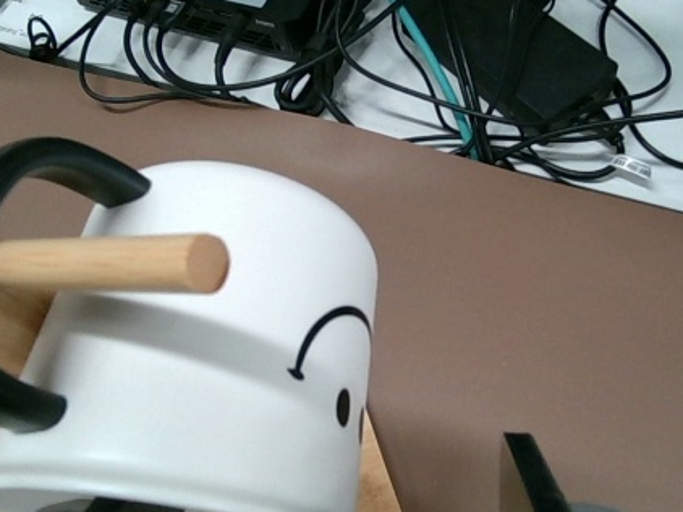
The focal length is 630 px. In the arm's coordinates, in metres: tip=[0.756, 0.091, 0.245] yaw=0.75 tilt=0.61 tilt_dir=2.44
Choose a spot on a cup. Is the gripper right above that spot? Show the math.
Cup: at (216, 360)
Where the gripper would land: (341, 474)
Error right in the image ≈ -0.020 m
Error up in the image ≈ 0.018 m
Image right, in the arm's axes = (cos(yaw), sin(yaw)) = (cos(0.75), sin(0.75)) = (0.732, 0.682)
Image up, in the arm's axes = (-sin(yaw), cos(yaw)) = (-0.682, 0.732)
Move = error right × image right + error up × image up = -0.020 × (0.732, 0.682) + 0.018 × (-0.682, 0.732) = (-0.027, 0.000) m
New position = tip + move = (0.756, 0.091) + (-0.027, 0.000) = (0.729, 0.091) m
Length of the move = √((-0.027)² + 0.000²) = 0.027 m
Lined up (within 0.02 m)? 0.027 ≥ 0.02, so no
